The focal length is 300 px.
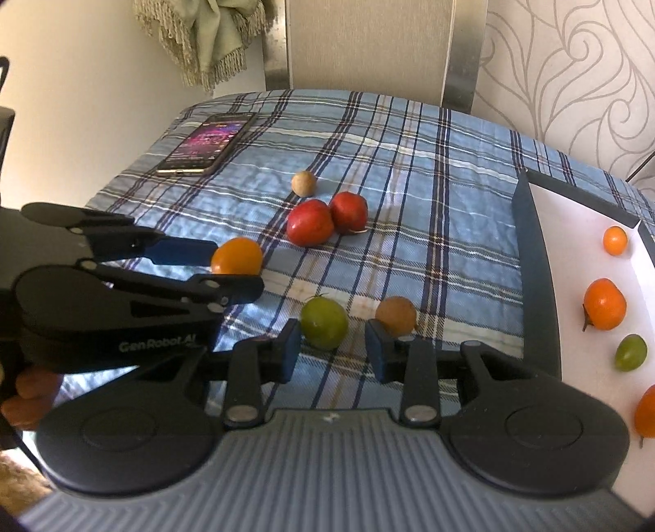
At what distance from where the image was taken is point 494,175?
301mm

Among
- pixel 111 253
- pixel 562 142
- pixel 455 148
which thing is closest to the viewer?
pixel 111 253

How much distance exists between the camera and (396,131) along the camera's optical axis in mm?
357

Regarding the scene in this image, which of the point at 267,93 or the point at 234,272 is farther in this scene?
the point at 267,93

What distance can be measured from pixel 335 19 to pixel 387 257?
441 mm

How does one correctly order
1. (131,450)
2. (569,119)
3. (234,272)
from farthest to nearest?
1. (569,119)
2. (234,272)
3. (131,450)

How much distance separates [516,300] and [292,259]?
0.16 meters

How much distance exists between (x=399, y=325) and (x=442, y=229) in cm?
11.0

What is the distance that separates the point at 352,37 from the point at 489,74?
25.0cm

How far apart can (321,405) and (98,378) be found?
0.14 m

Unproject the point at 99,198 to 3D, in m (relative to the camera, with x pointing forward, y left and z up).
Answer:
(0.277, 0.273, 0.063)

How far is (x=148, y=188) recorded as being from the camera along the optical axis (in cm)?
28.3

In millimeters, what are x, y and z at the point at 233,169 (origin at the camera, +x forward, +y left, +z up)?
(301, 104, 86)

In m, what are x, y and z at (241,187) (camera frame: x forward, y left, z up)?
(0.277, 0.086, 0.061)

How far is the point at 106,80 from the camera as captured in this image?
0.33 metres

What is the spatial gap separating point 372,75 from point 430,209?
13.41 inches

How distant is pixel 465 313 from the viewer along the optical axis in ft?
0.59

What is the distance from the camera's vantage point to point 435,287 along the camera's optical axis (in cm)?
19.6

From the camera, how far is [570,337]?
0.515 ft

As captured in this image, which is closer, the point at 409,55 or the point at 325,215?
the point at 325,215

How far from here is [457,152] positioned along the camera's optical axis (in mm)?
333

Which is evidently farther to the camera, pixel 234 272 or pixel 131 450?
pixel 234 272

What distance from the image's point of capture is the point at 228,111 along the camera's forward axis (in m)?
0.43
